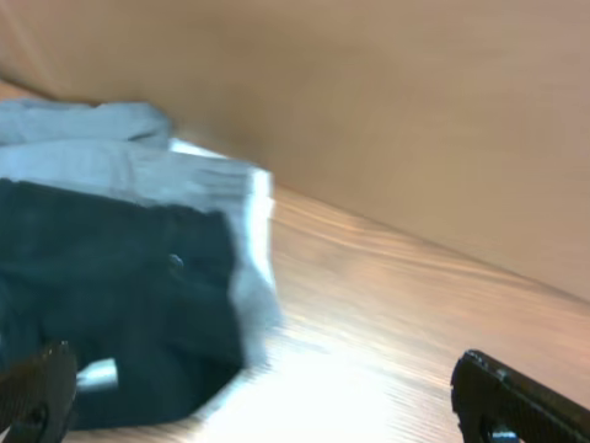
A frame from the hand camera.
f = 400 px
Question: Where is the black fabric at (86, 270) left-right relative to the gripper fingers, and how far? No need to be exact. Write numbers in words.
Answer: left thirteen centimetres

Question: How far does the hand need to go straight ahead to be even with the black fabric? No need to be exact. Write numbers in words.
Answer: eighteen centimetres

